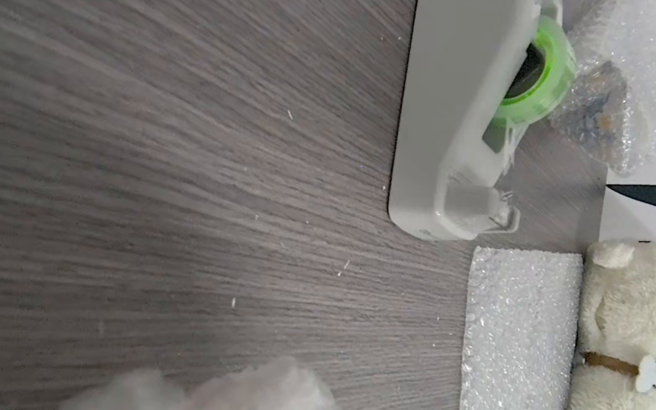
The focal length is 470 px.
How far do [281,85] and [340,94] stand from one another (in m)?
0.034

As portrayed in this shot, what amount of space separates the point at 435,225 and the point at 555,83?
2.85 inches

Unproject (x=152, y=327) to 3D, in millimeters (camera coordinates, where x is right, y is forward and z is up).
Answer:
(-48, 120, -31)

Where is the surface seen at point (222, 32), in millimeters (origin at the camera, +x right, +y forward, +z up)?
(-31, 138, 46)

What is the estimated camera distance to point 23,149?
9.5 cm

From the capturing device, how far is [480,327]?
0.311 meters

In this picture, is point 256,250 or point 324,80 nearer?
point 256,250

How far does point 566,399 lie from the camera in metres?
0.524

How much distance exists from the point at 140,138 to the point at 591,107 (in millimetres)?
349

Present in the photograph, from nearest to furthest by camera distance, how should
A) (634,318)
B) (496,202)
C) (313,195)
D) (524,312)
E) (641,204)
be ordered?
(313,195) → (496,202) → (524,312) → (634,318) → (641,204)

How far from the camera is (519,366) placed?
0.376 m

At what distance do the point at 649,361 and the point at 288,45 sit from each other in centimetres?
50.1

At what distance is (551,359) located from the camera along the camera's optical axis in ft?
1.488

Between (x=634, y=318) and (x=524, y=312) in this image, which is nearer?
(x=524, y=312)

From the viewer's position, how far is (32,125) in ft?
0.316

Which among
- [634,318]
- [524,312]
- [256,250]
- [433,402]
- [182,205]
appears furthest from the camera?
[634,318]

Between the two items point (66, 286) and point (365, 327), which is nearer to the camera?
point (66, 286)

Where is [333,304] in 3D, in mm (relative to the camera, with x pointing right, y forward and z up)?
(2, 185, -38)

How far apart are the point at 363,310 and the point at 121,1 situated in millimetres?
142

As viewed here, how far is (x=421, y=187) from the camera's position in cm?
20.5

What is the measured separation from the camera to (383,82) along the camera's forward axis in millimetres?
209

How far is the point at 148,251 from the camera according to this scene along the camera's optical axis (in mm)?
119

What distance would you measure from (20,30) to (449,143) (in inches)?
6.21
